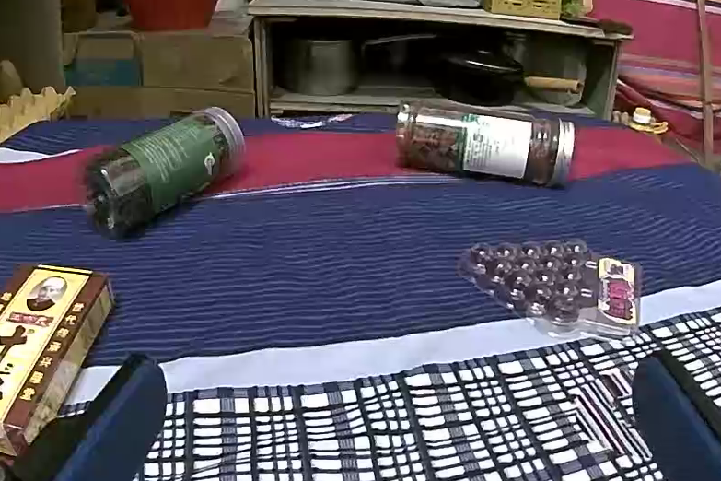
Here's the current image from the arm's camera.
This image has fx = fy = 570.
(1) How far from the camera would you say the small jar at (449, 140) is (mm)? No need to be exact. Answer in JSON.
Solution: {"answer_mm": 472}
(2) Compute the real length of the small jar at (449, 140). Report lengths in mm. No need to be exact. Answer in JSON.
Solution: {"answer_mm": 148}
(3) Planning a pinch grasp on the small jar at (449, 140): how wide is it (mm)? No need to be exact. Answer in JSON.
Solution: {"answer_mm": 53}
